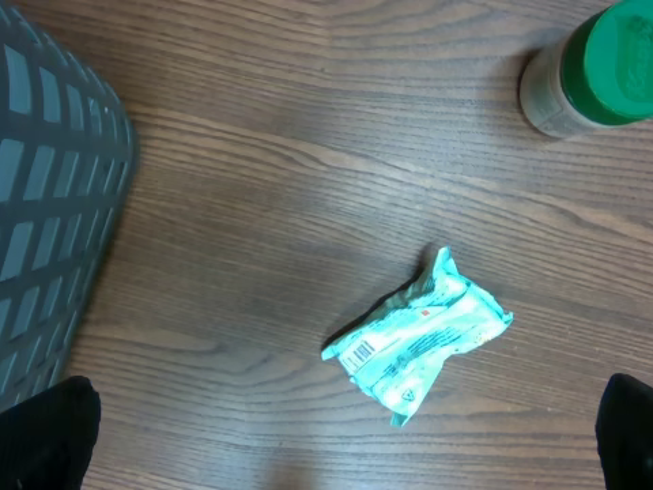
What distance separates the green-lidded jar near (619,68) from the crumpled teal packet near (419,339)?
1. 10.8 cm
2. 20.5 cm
2
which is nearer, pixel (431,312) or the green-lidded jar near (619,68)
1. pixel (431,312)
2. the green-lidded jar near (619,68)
2
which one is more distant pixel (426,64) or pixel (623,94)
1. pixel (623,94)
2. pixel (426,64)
2
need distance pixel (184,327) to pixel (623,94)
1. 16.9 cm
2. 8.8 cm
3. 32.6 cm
3
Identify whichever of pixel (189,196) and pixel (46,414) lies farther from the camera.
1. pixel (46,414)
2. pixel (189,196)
2
